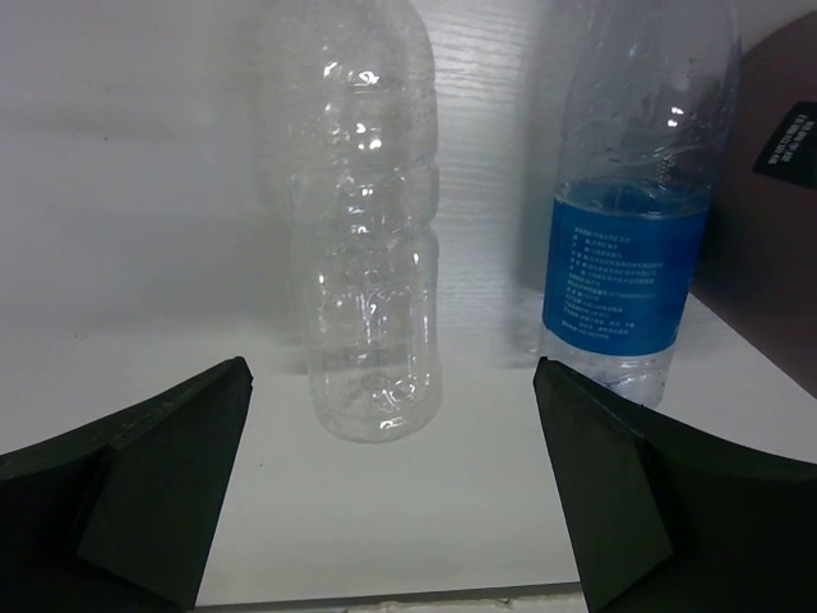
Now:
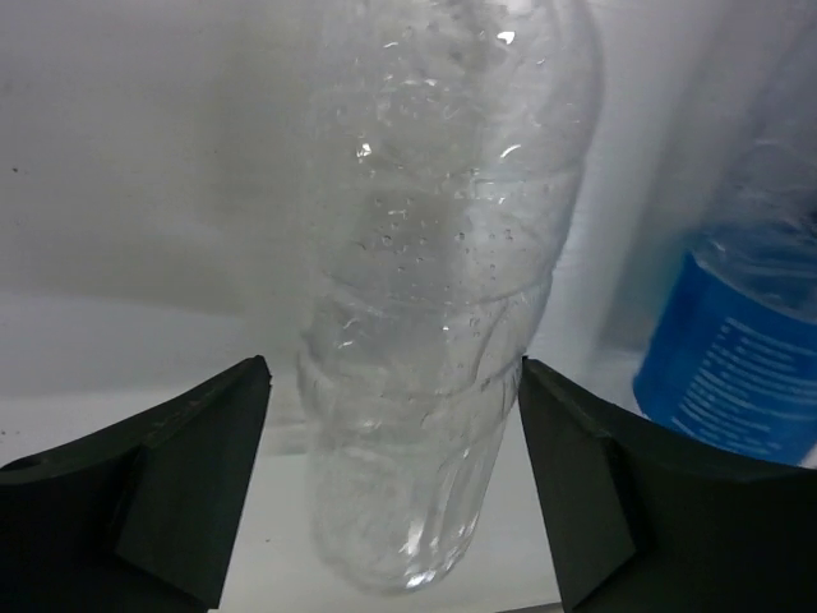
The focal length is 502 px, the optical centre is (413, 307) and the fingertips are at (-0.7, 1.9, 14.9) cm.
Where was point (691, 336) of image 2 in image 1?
[561, 253]
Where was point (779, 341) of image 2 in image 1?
[606, 235]
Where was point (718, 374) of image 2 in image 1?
[579, 273]
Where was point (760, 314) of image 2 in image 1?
[590, 218]
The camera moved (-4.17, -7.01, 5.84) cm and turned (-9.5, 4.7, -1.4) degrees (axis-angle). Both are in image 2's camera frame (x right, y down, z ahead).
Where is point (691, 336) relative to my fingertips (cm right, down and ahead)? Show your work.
Same point in image 1: (561, 253)
Lens distortion: small
With the camera's turn undone = (561, 253) rotated by (9.5, -4.7, 1.4) degrees = (523, 172)
Disparity in x = 523 − 691 = -168 px
Pixels from centre = 523 − 413 = 110 px
Depth = (focal length × move right − pixels from centre × move ahead) ÷ disparity = (502 × (-4.17) − 110 × 5.84) ÷ (-168) = (-2093.34 − 642.4) ÷ (-168) = -2735.74 ÷ (-168) = 16.3 cm
Right of the camera = (x − centre x) × depth ÷ focal length = (691 − 413) × 16.3 ÷ 502 = 9.0 cm
Down from the camera = (y − centre y) × depth ÷ focal length = (336 − 307) × 16.3 ÷ 502 = 0.9 cm
From the fingertips = (right, down, depth) − fingertips = (9.0, 0.9, 16.3) − (-0.7, 1.9, 14.9) = (9.7, -1.0, 1.4) cm
Between the fingers? no
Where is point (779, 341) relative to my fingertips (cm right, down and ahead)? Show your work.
Same point in image 1: (606, 235)
Lens distortion: small
With the camera's turn undone = (606, 235) rotated by (9.5, -4.7, 1.4) degrees = (569, 155)
Disparity in x = 569 − 779 = -210 px
Pixels from centre = 569 − 413 = 156 px
Depth = (focal length × move right − pixels from centre × move ahead) ÷ disparity = (502 × (-4.17) − 156 × 5.84) ÷ (-210) = (-2093.34 − 911.04) ÷ (-210) = -3004.38 ÷ (-210) = 14.3 cm
Right of the camera ≈ 10.6 cm
Down from the camera ≈ 1.0 cm
From the fingertips = (right, down, depth) − fingertips = (10.6, 1.0, 14.3) − (-0.7, 1.9, 14.9) = (11.3, -0.9, -0.6) cm
Between the fingers? no
